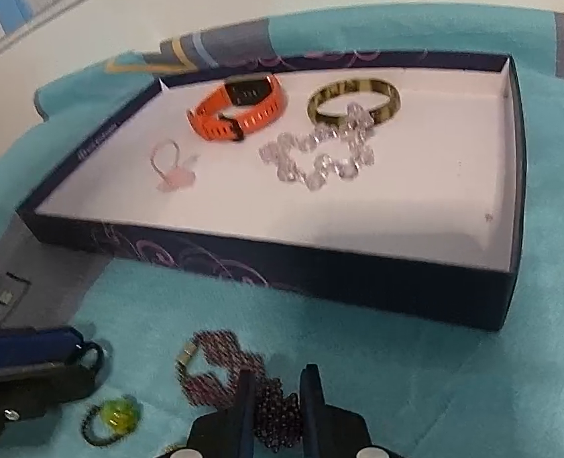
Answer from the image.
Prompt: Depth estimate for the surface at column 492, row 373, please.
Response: 0.118 m

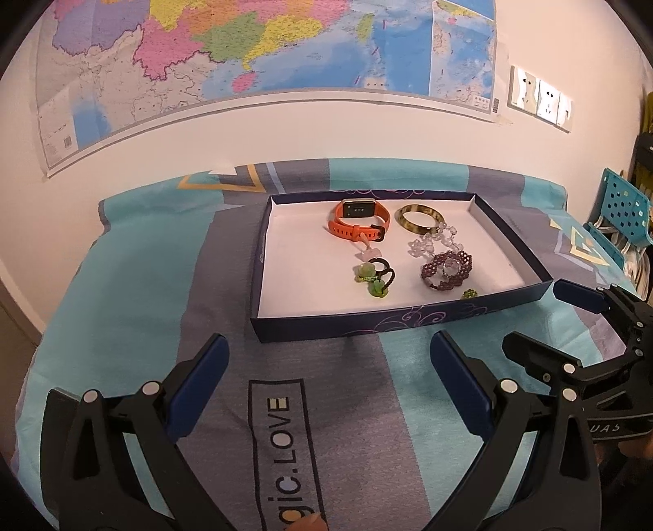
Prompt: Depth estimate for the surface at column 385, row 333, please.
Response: 0.192 m

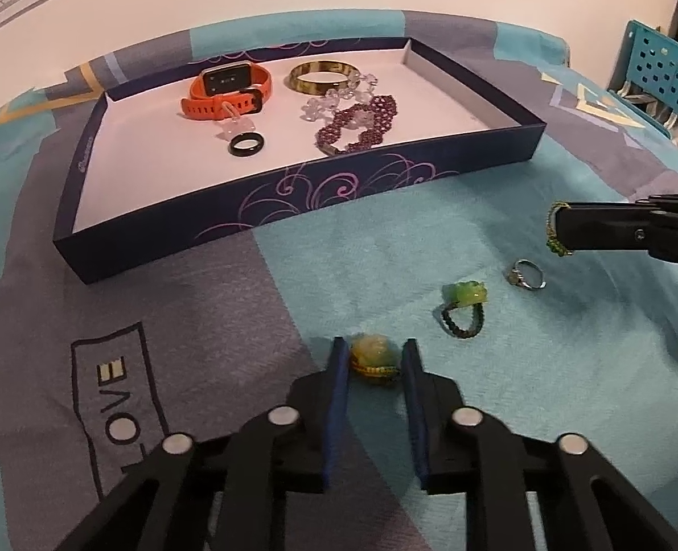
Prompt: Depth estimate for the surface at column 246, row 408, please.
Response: 0.117 m

